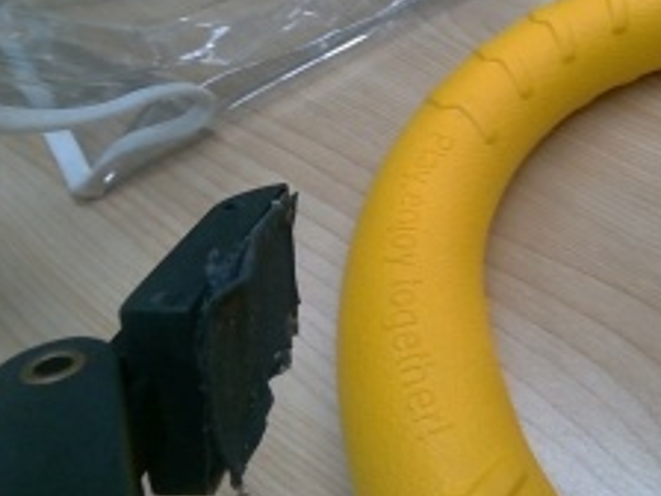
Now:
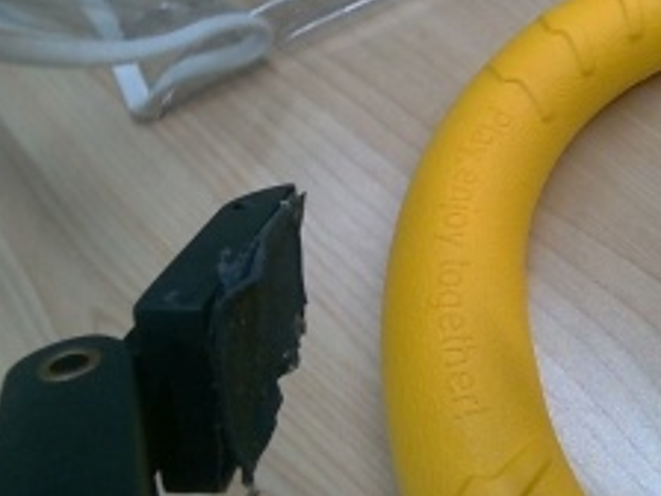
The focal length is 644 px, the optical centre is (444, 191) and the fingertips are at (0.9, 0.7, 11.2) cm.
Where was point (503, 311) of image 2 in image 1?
[461, 327]
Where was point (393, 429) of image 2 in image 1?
[354, 466]
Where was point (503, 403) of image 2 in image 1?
[468, 418]
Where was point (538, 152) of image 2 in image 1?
[484, 172]
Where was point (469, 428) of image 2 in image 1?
[433, 448]
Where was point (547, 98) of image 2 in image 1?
[488, 121]
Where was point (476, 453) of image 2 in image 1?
[443, 473]
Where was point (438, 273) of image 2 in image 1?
[390, 294]
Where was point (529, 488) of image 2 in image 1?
out of view
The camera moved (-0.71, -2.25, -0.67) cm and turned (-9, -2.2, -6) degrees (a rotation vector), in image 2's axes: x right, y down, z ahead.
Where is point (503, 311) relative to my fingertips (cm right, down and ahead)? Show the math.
Same point in image 1: (461, 327)
Lens distortion: small
Without the rotation = (461, 327) rotated by (9, 2.2, 6) degrees = (476, 226)
Shift in y = 226 - 311 = -85 px
Pixels from centre = 226 - 191 = 35 px
Depth = (focal length * move down - pixels from centre * move ahead) / shift = (644 * (-2.25) - 35 * (-0.67)) / (-85) = (-1449 - (-23.45)) / (-85) = -1425.55 / (-85) = 16.8 cm
Right of the camera = (x - centre x) * depth / focal length = (503 - 444) * 16.8 / 644 = 1.5 cm
Down from the camera = (y - centre y) * depth / focal length = (311 - 191) * 16.8 / 644 = 3.1 cm
From the fingertips = (right, down, depth) - fingertips = (1.5, 3.1, 16.8) - (0.9, 0.7, 11.2) = (0.6, 2.4, 5.6) cm
Between the fingers? no
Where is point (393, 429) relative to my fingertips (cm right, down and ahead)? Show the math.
Same point in image 1: (354, 466)
Lens distortion: small
Without the rotation = (354, 466) rotated by (9, 2.2, 6) degrees = (361, 343)
Shift in y = 343 - 429 = -86 px
Pixels from centre = 343 - 191 = 152 px
Depth = (focal length * move down - pixels from centre * move ahead) / shift = (644 * (-2.25) - 152 * (-0.67)) / (-86) = (-1449 - (-101.84)) / (-86) = -1347.16 / (-86) = 15.7 cm
Right of the camera = (x - centre x) * depth / focal length = (393 - 444) * 15.7 / 644 = -1.2 cm
Down from the camera = (y - centre y) * depth / focal length = (429 - 191) * 15.7 / 644 = 5.8 cm
From the fingertips = (right, down, depth) - fingertips = (-1.2, 5.8, 15.7) - (0.9, 0.7, 11.2) = (-2.1, 5.1, 4.5) cm
Between the fingers? no
